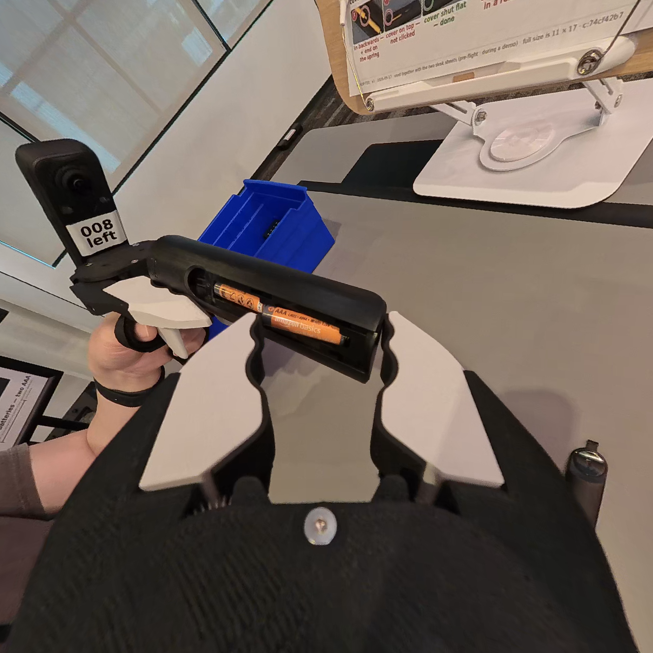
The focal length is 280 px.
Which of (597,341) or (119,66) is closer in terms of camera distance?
(597,341)

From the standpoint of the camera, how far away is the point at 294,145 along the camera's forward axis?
271.0 cm

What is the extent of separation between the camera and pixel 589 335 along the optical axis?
22.9 cm

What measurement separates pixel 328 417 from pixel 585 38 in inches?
14.09

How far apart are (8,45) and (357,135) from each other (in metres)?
2.674

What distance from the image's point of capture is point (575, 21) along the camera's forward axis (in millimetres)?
180

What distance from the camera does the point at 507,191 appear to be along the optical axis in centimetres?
32.6

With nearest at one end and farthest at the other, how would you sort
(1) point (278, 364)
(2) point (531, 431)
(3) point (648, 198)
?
(2) point (531, 431) → (3) point (648, 198) → (1) point (278, 364)

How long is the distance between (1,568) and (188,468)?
0.447m

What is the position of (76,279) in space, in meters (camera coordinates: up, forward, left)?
(0.037, 0.221, 0.196)

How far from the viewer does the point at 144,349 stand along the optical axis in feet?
0.703

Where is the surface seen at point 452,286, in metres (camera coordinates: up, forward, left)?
(0.044, 0.315, -0.139)

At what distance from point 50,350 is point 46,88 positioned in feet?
5.938

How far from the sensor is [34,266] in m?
2.096

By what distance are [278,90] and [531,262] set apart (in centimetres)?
326.0

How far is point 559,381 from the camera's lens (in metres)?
0.227

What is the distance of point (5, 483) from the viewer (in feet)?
1.091

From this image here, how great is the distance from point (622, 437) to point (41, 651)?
28.9cm

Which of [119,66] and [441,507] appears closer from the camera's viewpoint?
[441,507]

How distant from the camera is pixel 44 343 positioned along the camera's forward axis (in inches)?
83.88

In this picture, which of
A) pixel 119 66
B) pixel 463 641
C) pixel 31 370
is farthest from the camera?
pixel 119 66

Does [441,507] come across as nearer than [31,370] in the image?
Yes

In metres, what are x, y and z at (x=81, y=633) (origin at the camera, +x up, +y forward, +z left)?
(-0.042, 0.038, 0.034)
